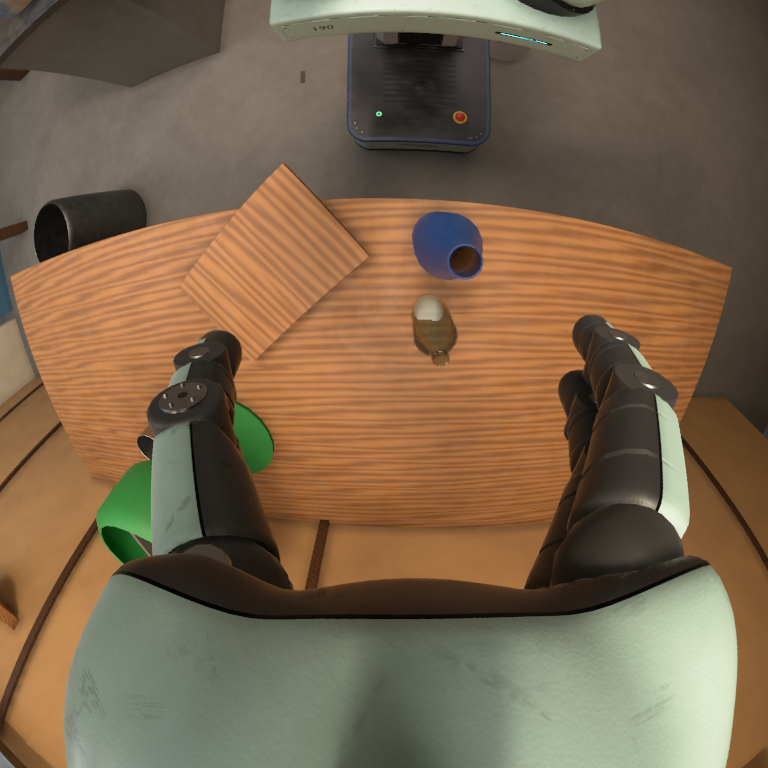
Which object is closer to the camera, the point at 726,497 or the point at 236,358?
the point at 236,358

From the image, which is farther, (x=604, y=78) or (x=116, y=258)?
(x=604, y=78)

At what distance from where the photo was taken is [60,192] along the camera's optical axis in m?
1.117

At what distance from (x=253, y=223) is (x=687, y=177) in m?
2.000

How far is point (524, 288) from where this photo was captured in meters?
0.601

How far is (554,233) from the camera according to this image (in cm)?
54.0

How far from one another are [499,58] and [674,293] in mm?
1184

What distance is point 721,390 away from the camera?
1577mm

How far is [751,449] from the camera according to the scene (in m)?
1.109

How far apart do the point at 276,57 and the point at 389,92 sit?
0.645m

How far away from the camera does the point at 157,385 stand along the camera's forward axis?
0.762 meters

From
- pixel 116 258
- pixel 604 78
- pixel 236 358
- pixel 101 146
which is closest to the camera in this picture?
pixel 236 358

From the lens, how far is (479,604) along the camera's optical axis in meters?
0.029

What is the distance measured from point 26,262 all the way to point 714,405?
4.987 meters

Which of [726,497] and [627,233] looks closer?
[627,233]

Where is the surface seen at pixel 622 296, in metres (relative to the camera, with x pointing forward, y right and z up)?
(0.585, 0.517, 0.190)

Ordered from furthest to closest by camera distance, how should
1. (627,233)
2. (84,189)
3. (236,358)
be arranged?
(84,189), (627,233), (236,358)

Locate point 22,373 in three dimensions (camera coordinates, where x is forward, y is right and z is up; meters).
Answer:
(1.669, -3.078, 0.089)

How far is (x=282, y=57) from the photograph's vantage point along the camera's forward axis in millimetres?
901

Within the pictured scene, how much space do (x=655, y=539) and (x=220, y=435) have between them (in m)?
0.098

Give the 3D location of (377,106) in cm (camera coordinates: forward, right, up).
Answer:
(85.0, -2.2, 91.9)

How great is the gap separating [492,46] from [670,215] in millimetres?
1169

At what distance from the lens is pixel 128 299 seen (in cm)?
64.0
